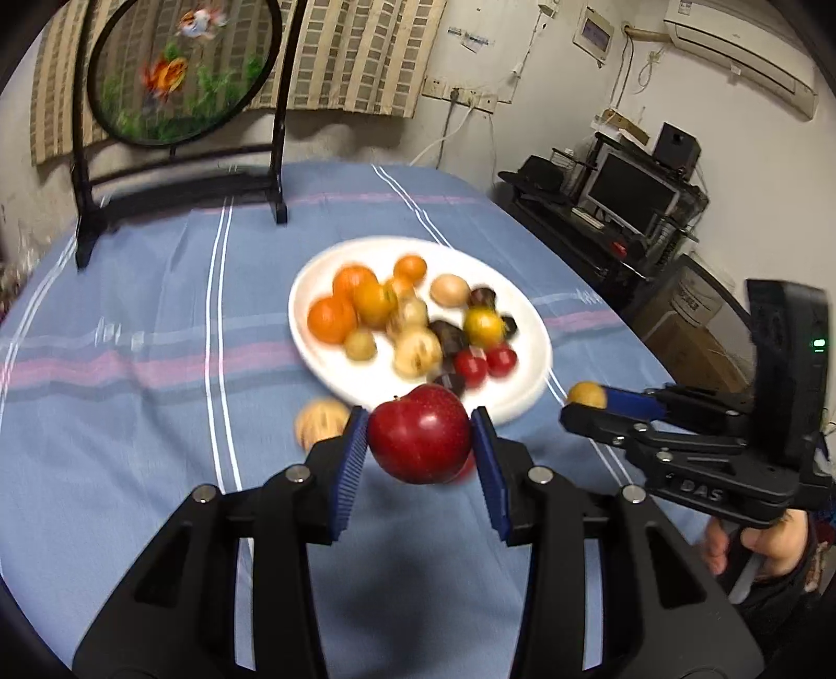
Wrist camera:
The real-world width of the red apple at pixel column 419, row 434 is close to 3.7 centimetres.
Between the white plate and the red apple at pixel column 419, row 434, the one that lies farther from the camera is the white plate.
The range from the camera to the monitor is 116.2 centimetres.
